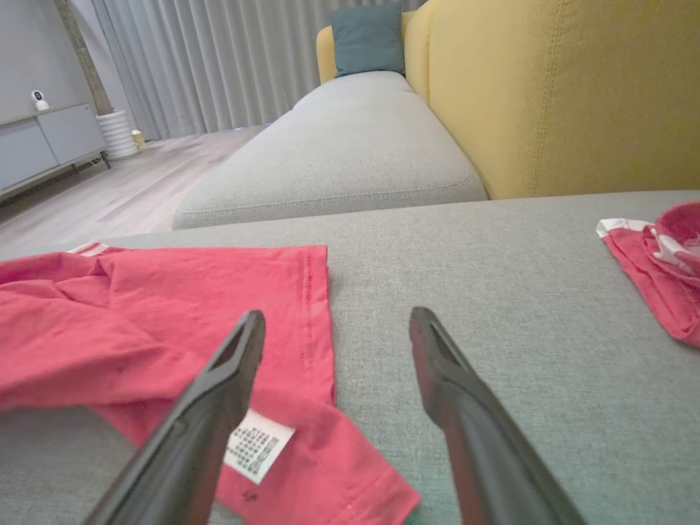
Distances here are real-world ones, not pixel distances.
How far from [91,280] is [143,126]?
4284 mm

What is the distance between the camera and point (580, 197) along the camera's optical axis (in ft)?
1.294

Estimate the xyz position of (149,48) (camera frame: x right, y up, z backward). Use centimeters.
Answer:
(-189.5, 202.2, -340.1)

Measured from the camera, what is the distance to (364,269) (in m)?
0.279

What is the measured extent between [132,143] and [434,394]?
376.3 cm

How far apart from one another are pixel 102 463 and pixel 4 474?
0.058 meters

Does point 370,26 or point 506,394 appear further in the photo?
point 370,26

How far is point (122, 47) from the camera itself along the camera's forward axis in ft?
11.155

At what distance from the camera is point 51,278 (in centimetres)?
25.4

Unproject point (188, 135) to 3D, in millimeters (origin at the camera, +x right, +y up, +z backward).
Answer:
(-1687, 1327, -3766)

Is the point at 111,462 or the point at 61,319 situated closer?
the point at 111,462

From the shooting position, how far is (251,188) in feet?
2.076

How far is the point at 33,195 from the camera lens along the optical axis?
2.425m

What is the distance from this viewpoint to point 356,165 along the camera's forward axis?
642 mm

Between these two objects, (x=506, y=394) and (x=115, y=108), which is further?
(x=115, y=108)

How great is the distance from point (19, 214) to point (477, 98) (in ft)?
8.658

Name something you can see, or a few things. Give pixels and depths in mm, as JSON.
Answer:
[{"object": "label", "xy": [256, 445], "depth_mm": 142}, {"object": "red hem", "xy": [303, 321], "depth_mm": 220}]

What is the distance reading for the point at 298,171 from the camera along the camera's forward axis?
0.649 metres
